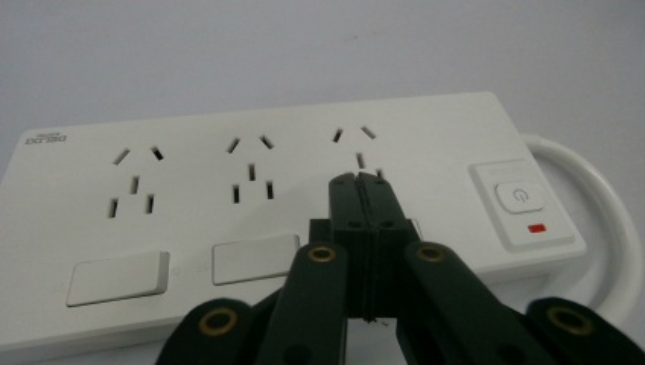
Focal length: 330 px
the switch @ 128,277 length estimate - 30 mm
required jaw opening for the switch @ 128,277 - 14 mm
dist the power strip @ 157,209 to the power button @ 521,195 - 139 mm
